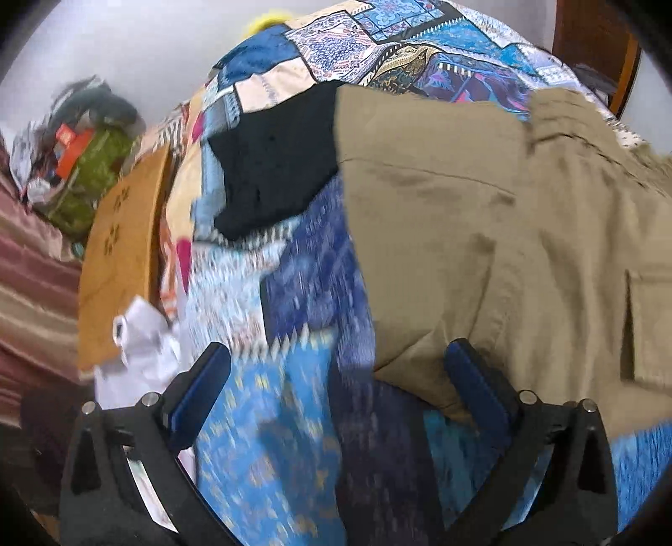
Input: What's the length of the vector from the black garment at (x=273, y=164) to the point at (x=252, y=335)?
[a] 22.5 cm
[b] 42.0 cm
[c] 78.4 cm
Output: [a] 22.5 cm
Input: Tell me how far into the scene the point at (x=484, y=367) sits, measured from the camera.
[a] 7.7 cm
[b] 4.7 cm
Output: [a] 7.7 cm
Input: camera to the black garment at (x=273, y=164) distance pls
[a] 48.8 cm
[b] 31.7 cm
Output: [b] 31.7 cm
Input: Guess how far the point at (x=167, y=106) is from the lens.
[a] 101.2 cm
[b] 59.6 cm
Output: [a] 101.2 cm
